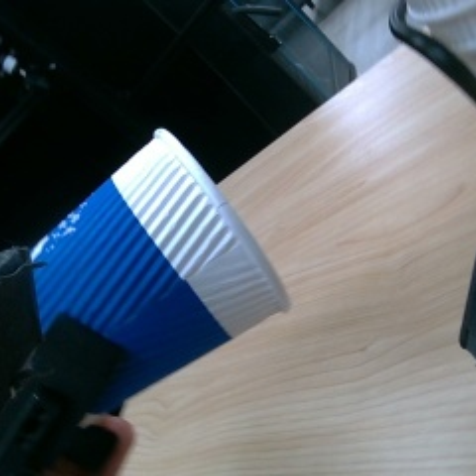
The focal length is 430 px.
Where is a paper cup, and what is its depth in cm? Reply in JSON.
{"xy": [157, 272], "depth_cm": 12.6}
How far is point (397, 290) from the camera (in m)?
0.264
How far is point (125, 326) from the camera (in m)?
0.131
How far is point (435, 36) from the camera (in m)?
0.151
